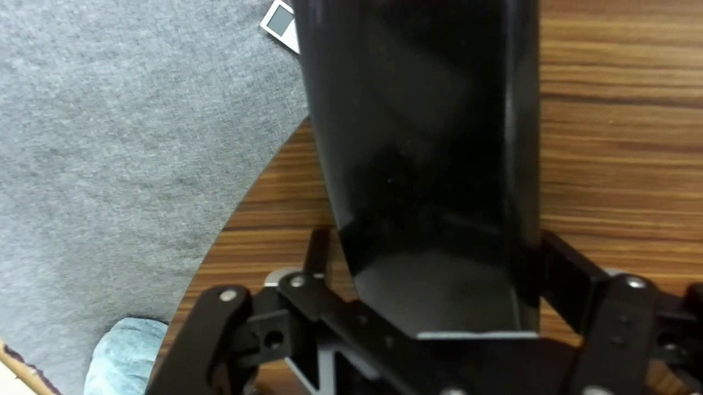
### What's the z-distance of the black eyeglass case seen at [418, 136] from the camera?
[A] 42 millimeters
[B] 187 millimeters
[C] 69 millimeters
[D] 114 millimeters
D

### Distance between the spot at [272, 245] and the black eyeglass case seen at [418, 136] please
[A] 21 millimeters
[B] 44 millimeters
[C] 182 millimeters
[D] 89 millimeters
D

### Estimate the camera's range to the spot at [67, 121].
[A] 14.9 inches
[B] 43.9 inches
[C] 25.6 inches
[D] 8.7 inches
C

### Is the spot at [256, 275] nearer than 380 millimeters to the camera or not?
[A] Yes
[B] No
A

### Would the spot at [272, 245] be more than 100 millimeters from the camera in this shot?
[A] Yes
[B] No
A

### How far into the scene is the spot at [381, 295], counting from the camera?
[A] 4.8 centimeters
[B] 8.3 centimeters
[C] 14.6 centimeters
C

